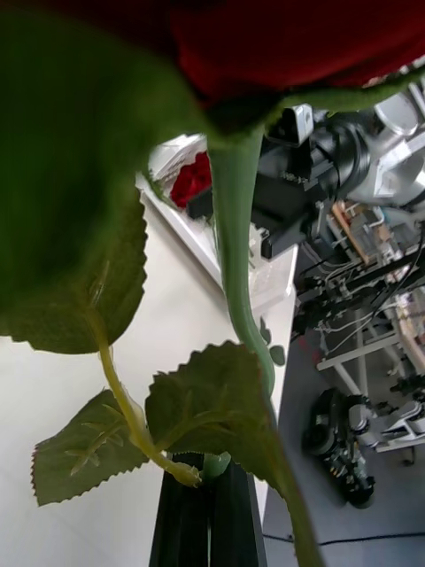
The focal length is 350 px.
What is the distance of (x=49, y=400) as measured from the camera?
1.184ft

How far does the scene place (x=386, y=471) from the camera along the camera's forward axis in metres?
2.940

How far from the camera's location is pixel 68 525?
1.054ft

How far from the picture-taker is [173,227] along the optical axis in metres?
0.664

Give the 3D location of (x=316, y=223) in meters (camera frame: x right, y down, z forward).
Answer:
(0.098, -0.056, 0.323)

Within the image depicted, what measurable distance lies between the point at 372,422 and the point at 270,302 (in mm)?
2040

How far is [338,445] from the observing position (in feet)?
6.946

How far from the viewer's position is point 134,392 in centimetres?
44.8

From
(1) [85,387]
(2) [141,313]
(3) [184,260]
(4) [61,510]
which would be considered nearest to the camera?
(4) [61,510]

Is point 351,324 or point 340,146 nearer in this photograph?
point 340,146

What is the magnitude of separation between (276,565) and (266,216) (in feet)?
5.847

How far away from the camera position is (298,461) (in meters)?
2.012

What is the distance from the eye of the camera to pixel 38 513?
1.011 feet

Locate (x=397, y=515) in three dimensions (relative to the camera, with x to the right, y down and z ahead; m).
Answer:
(1.473, 1.832, 2.713)

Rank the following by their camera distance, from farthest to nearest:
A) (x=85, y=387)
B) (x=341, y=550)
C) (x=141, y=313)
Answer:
(x=341, y=550) → (x=141, y=313) → (x=85, y=387)

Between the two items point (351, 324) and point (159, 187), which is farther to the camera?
point (351, 324)

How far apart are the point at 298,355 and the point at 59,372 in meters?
2.494

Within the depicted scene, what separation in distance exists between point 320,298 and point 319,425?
138.2 centimetres

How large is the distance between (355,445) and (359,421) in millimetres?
155

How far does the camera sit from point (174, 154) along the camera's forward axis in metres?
0.634

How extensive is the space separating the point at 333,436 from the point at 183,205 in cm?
194.2

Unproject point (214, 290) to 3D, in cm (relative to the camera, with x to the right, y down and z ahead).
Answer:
(0.9, 1.3, 71.9)

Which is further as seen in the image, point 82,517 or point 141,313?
point 141,313
